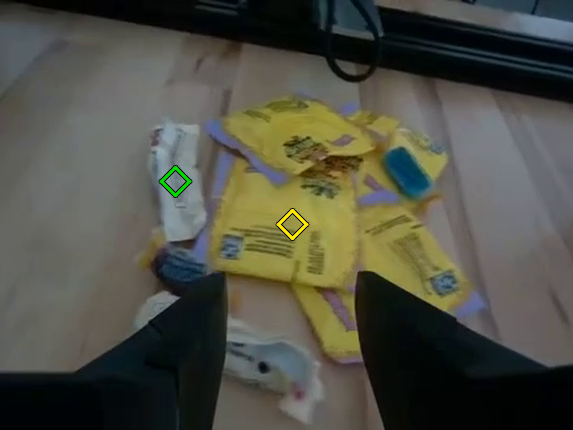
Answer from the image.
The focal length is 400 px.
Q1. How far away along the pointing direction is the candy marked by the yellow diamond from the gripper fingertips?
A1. around 83 mm

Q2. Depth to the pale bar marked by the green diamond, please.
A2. around 194 mm

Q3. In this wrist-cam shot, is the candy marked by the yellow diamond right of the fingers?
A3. yes

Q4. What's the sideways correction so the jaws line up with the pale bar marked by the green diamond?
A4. 44 mm left

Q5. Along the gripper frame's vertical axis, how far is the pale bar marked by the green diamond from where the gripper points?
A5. 5 mm up

